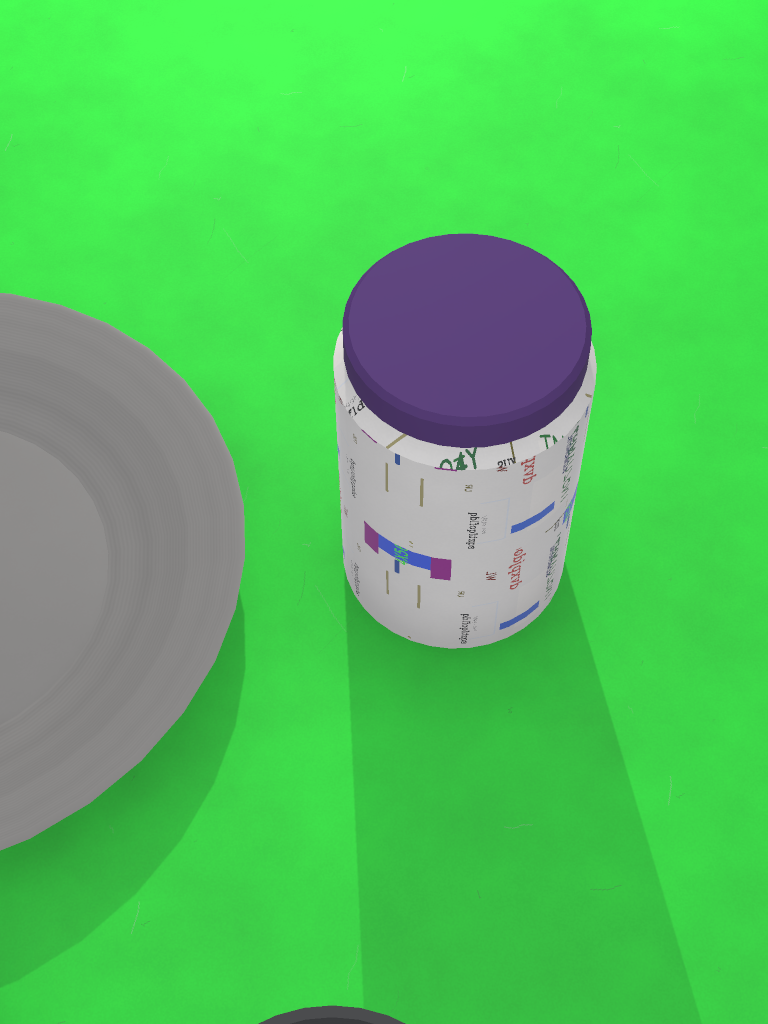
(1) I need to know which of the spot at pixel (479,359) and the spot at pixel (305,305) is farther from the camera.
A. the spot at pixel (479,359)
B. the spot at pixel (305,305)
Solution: B
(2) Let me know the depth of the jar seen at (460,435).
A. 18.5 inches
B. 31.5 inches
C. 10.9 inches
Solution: A
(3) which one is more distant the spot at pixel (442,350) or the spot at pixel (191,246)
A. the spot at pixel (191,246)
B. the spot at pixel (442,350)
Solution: A
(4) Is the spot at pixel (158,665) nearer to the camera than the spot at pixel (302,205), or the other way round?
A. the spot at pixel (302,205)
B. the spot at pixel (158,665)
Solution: B
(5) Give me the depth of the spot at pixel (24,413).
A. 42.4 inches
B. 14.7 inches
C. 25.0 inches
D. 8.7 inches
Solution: C
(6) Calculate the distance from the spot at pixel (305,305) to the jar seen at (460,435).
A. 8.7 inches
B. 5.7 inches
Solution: A
